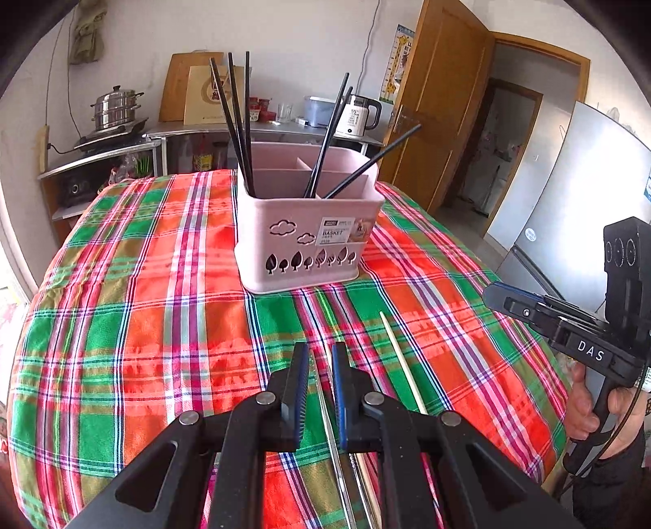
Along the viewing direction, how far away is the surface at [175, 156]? around 105.0 cm
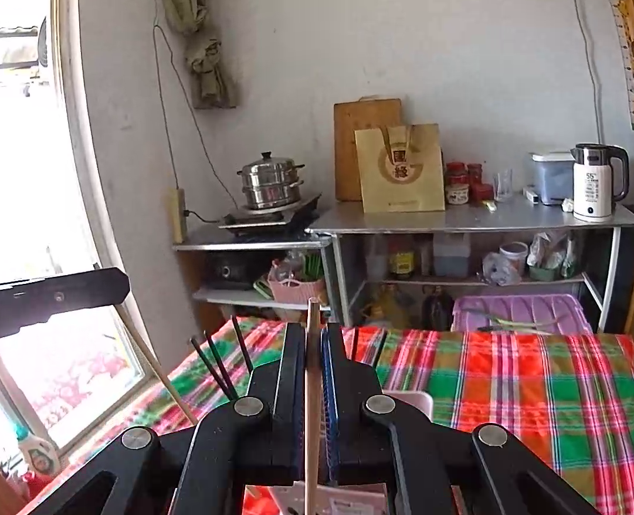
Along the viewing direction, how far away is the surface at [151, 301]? around 141.1 cm
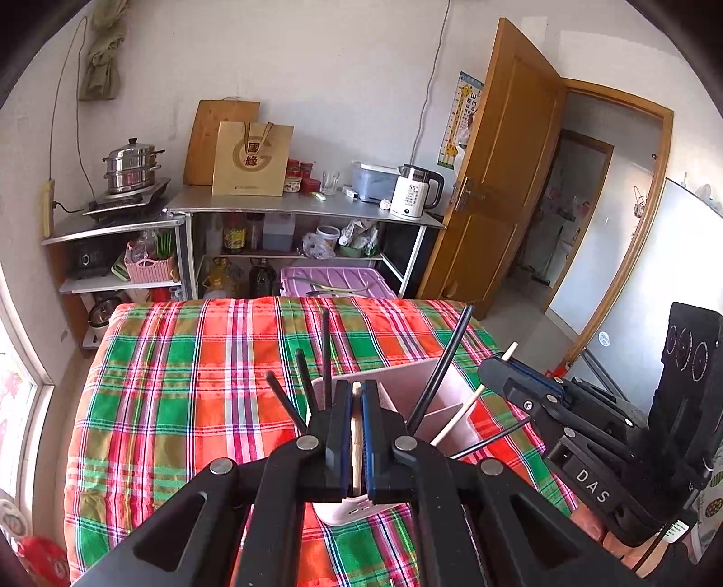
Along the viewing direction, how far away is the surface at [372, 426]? around 8.8 cm
